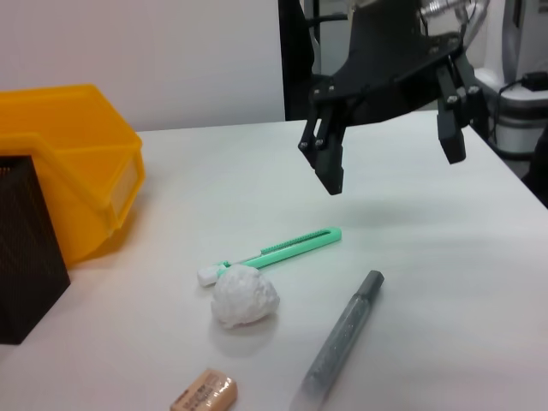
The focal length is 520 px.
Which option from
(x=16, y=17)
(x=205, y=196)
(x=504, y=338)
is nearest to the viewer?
(x=504, y=338)

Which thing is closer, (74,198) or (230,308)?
(230,308)

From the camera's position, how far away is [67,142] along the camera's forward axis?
1.666ft

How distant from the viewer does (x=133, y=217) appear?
1.655ft

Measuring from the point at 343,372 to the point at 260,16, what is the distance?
0.538 meters

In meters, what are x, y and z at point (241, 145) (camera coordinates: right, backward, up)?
(-0.034, -0.652, 0.077)

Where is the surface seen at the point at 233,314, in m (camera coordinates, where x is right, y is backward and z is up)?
(-0.022, -0.334, -0.069)

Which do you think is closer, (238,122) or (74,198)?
(74,198)

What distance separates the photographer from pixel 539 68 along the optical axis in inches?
97.82

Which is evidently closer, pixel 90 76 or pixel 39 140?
pixel 39 140

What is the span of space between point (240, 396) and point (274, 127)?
460mm

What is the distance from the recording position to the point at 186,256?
0.434 metres

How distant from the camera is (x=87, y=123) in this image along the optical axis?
0.500 m

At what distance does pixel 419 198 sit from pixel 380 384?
0.235 metres

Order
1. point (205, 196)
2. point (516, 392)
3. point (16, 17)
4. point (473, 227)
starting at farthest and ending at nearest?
1. point (16, 17)
2. point (205, 196)
3. point (473, 227)
4. point (516, 392)

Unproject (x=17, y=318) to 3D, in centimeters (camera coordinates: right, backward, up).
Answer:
(-16.7, -35.1, -7.4)

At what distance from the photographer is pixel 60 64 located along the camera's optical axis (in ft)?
2.357

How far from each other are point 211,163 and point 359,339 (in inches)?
13.30

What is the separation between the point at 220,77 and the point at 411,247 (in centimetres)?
43.0

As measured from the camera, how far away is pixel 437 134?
629 millimetres

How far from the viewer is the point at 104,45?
27.96 inches

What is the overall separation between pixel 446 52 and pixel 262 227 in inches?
8.69

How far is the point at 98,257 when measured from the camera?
0.445m
